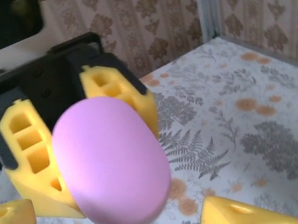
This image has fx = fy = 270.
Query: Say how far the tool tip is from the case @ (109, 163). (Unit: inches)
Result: 0.7 inches
